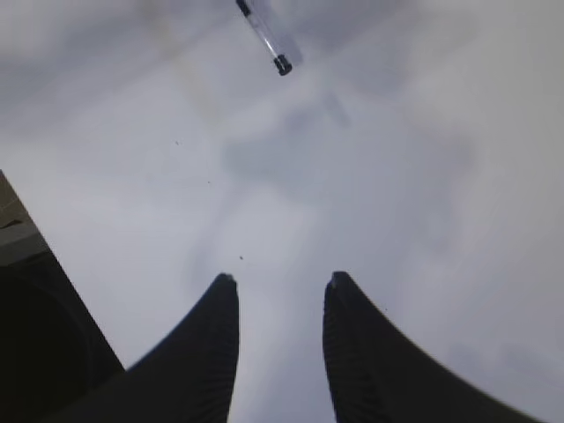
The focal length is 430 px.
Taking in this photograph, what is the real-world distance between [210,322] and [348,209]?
0.214m

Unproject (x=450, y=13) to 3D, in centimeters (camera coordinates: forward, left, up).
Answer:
(30.4, -11.7, 12.6)

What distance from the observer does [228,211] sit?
29.7 cm

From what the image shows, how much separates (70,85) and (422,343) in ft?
0.982

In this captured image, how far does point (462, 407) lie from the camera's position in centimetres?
6.2

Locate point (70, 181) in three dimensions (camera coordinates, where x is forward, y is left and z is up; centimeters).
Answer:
(30.3, 14.8, 0.9)

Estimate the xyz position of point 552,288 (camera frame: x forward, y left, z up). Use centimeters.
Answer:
(28.5, -17.5, -6.1)

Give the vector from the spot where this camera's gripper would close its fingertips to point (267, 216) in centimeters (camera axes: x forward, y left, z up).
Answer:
(17.4, 1.0, 1.1)

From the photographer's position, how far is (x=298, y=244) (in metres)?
0.293

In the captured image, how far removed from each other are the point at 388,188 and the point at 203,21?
0.176m

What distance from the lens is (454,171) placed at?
0.294 m

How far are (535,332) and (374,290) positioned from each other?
0.106 meters

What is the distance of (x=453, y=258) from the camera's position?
288 millimetres

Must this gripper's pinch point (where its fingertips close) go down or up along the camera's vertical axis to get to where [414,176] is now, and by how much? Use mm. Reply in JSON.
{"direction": "up", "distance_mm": 38}

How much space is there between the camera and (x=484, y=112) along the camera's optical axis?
11.70 inches

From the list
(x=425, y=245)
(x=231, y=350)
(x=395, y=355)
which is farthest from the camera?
(x=425, y=245)

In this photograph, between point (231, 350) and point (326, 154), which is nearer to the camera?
point (231, 350)

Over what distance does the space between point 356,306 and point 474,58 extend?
10.37 inches

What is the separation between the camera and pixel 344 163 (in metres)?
0.297

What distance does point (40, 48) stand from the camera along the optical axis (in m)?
0.313

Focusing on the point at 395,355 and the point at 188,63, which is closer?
the point at 395,355

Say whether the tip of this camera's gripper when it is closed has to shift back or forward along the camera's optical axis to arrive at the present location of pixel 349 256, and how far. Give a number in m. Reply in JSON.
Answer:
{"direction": "forward", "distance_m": 0.170}

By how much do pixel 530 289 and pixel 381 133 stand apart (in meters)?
0.141

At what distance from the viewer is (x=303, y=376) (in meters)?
0.284

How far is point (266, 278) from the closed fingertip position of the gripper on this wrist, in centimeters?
17.3

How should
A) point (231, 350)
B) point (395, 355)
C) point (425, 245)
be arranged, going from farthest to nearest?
point (425, 245) → point (231, 350) → point (395, 355)
